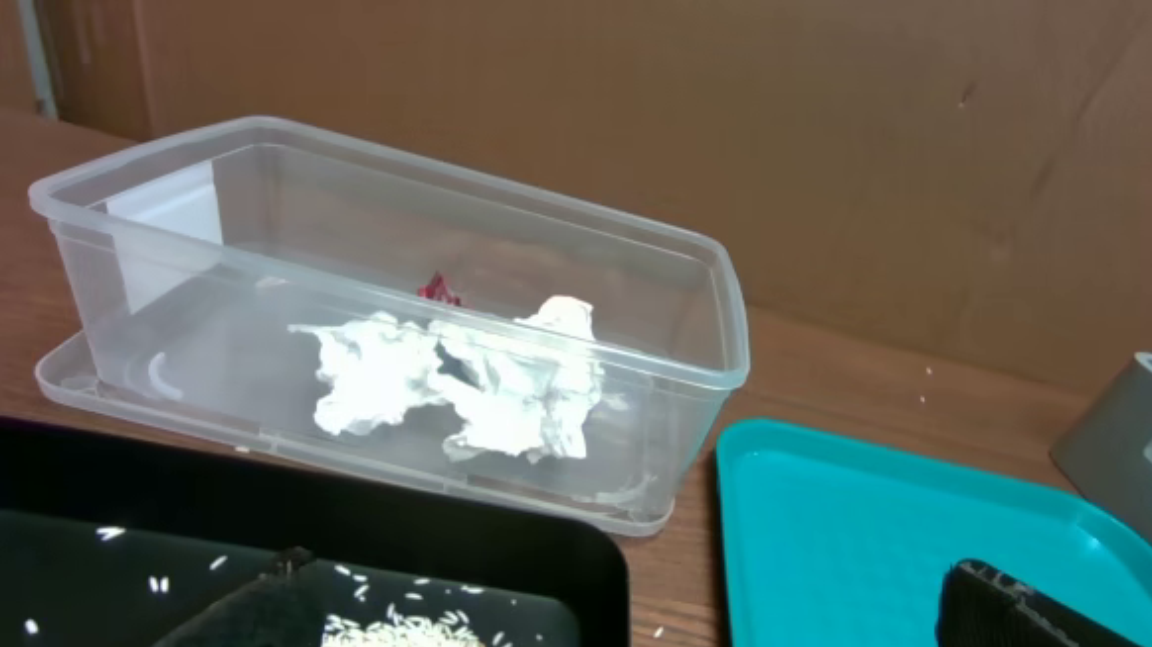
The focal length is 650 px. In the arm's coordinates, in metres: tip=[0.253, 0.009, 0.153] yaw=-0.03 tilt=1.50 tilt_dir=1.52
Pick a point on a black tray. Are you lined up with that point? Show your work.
Black tray: pixel (204, 505)
Spot straight below the gripper: below the picture
Gap right in the picture ≈ -0.137 m
Gap up in the picture ≈ 0.124 m
Picture right, in the arm's axes = (cos(yaw), sin(yaw)) = (cos(-0.03), sin(-0.03)) = (1.000, -0.030)
Picture up, in the arm's axes = (-sin(yaw), cos(yaw)) = (0.030, 1.000)
Move = gap right × picture right + gap up × picture up = -0.137 × (1.000, -0.030) + 0.124 × (0.030, 1.000) = (-0.133, 0.128) m
Goal = tip + move = (0.253, 0.009) + (-0.133, 0.128) = (0.120, 0.137) m
Length of the move = √((-0.133)² + 0.128²) = 0.185 m
Lined up (within 0.02 m)? 0.185 ≥ 0.02, so no
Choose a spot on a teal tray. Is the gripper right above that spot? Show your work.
Teal tray: pixel (856, 517)
Spot straight below the gripper: below the picture
Gap right in the picture ≈ 0.188 m
Gap up in the picture ≈ 0.229 m
Picture right, in the arm's axes = (cos(yaw), sin(yaw)) = (cos(-0.03), sin(-0.03)) = (1.000, -0.030)
Picture up, in the arm's axes = (-sin(yaw), cos(yaw)) = (0.030, 1.000)
Move = gap right × picture right + gap up × picture up = 0.188 × (1.000, -0.030) + 0.229 × (0.030, 1.000) = (0.195, 0.223) m
Goal = tip + move = (0.253, 0.009) + (0.195, 0.223) = (0.448, 0.232) m
Length of the move = √(0.195² + 0.223²) = 0.296 m
Lined up (within 0.02 m)? 0.296 ≥ 0.02, so no
